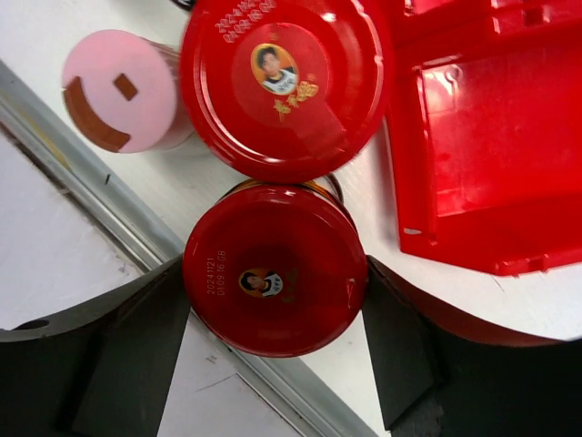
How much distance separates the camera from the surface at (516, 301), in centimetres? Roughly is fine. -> 26 cm.
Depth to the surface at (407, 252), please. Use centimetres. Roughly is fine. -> 23 cm.
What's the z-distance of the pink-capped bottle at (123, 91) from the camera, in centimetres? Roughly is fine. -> 14 cm.
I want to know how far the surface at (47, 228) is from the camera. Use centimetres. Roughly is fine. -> 27 cm.
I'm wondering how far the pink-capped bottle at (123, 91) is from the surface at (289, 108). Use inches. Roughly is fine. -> 3 in.
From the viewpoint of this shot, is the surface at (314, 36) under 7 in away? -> Yes.
